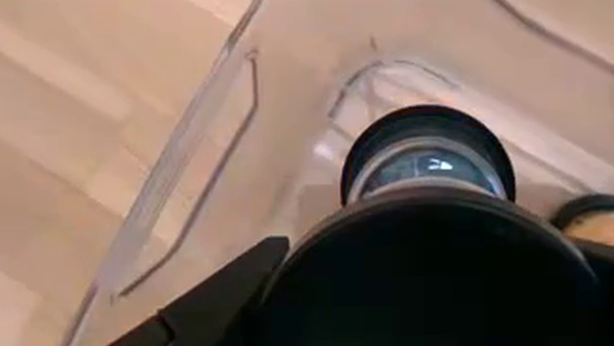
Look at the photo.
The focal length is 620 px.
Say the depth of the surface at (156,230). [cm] 26.7
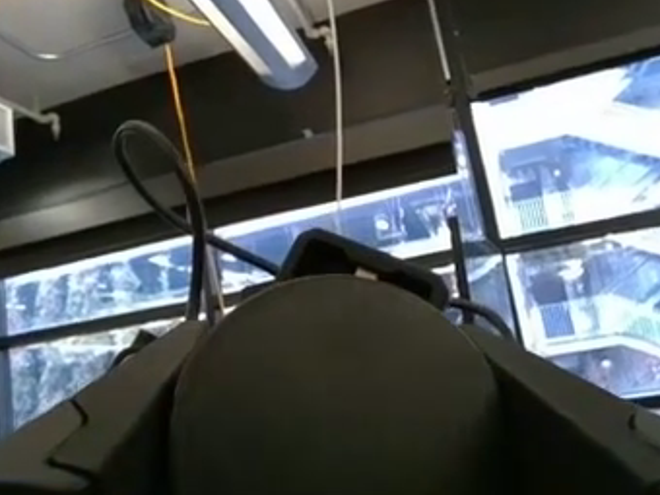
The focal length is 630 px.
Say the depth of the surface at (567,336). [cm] 320.2
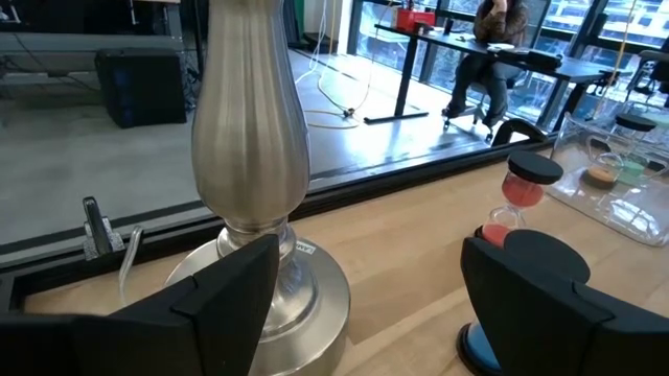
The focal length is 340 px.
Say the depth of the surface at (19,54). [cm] 247.3
